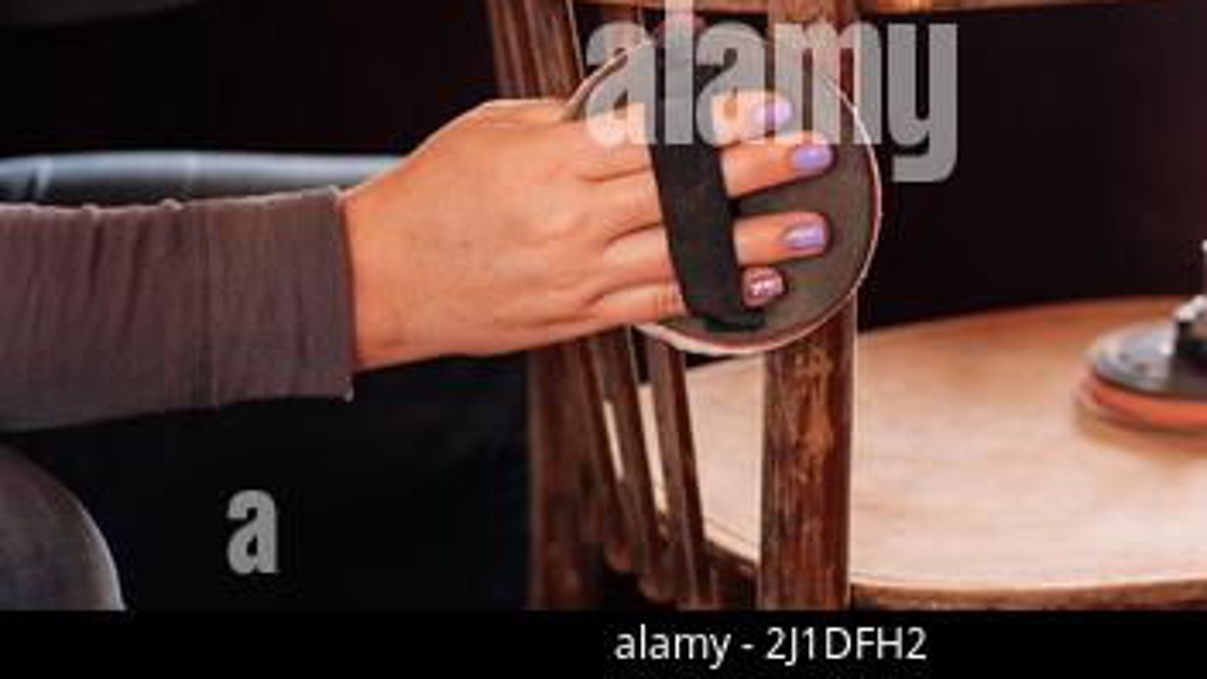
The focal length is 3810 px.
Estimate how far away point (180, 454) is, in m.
2.263
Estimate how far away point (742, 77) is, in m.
1.593
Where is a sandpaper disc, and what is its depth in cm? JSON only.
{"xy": [800, 197], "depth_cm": 160.8}
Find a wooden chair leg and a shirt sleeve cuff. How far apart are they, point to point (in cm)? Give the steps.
Wooden chair leg: pixel (828, 351), depth ≈ 168.5 cm
Shirt sleeve cuff: pixel (276, 300), depth ≈ 164.6 cm
Difference across the image ≈ 24.0 cm
Depth difference = 168.5 - 164.6 = 3.9 cm
Distance = sqrt(difference across the image^2 + depth difference^2) = sqrt(24.0^2 + 3.9^2) = 24.3 cm
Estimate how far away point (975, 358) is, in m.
2.206
